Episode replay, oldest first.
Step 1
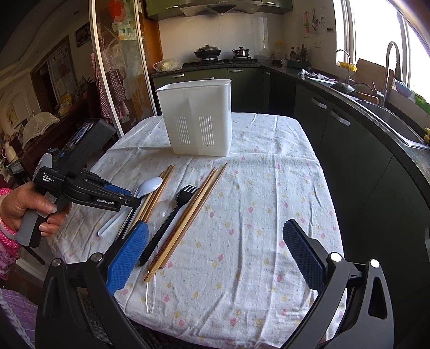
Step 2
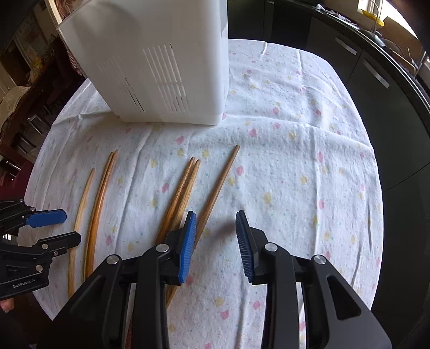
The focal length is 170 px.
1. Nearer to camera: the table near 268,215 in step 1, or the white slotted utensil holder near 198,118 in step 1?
the table
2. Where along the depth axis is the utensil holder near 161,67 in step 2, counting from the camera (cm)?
about 10.1 centimeters
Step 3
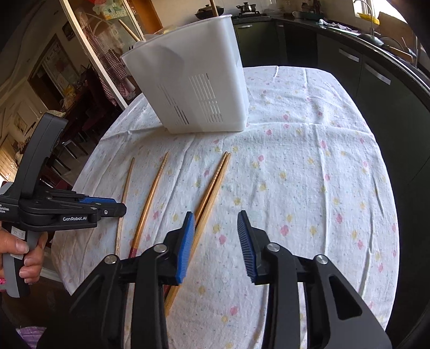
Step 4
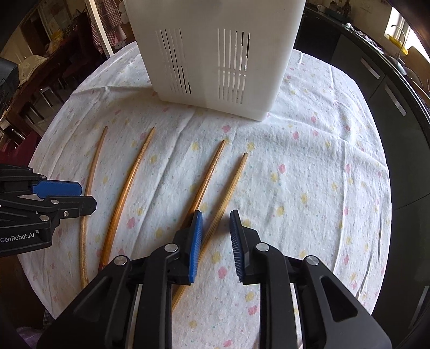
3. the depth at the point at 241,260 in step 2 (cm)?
about 11.8 centimeters
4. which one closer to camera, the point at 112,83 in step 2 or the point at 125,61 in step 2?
the point at 125,61 in step 2
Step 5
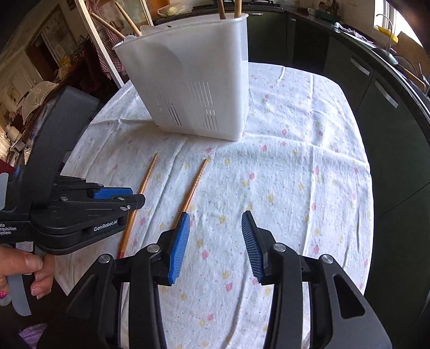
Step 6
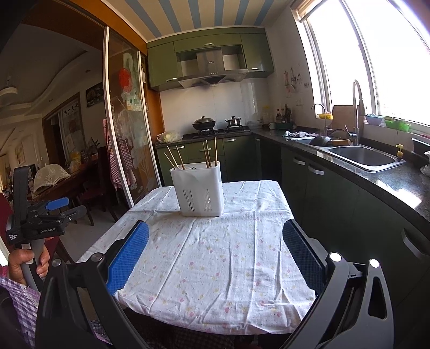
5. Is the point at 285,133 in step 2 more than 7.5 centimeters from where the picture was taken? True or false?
true
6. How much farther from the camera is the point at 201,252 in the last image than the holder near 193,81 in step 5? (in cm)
21.6 centimeters
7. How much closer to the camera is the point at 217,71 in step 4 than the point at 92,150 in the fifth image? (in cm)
15.2 centimeters
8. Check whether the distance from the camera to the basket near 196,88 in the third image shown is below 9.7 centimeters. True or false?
false
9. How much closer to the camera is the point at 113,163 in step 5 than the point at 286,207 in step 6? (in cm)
23.4 centimeters
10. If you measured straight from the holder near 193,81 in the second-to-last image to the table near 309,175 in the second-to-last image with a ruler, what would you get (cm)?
about 17.0 centimeters
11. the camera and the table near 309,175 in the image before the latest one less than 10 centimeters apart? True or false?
false
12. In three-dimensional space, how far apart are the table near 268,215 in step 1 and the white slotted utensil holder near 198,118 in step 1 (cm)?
about 21.5 centimeters
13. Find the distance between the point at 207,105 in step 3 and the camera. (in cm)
about 19.7 centimeters
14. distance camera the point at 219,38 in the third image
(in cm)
about 11.7 centimeters
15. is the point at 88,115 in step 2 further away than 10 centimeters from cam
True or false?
true
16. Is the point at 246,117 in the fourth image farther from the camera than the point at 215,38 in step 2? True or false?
true
